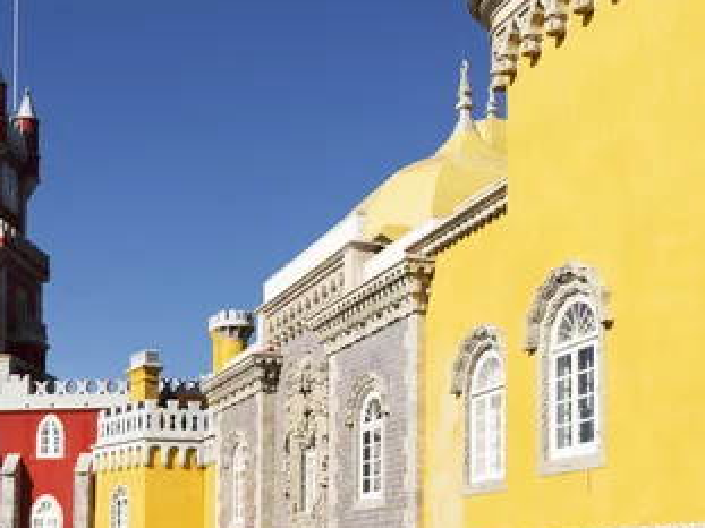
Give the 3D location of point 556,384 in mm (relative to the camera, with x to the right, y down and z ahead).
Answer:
(1567, 927, 11627)

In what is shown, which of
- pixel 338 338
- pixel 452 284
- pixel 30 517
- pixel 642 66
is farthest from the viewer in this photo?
pixel 30 517

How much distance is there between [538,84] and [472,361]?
15.8 feet

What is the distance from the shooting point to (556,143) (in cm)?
1115

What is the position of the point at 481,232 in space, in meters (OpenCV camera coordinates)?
(1.33, -0.32, 15.58)

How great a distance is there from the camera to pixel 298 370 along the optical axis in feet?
70.9

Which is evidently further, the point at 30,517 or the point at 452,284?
the point at 30,517

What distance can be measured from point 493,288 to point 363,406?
4000 millimetres

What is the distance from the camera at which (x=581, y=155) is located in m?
10.8

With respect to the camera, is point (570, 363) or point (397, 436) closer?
point (570, 363)

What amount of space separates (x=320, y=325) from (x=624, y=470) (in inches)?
406

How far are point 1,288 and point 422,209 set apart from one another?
28.6 meters

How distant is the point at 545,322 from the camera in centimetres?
1157

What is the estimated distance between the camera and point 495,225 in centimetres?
1523

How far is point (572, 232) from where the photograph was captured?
1094cm

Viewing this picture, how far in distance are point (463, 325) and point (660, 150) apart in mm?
6414

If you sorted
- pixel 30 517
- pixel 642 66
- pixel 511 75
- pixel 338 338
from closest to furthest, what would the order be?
1. pixel 642 66
2. pixel 511 75
3. pixel 338 338
4. pixel 30 517

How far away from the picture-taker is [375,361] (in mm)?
18242

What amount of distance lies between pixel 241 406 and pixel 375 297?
275 inches

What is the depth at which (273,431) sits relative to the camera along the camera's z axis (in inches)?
904

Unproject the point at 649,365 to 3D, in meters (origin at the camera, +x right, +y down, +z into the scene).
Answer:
(1.92, 0.66, 9.85)

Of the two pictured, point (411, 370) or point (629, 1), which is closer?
point (629, 1)

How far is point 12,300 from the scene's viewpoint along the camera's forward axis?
155ft
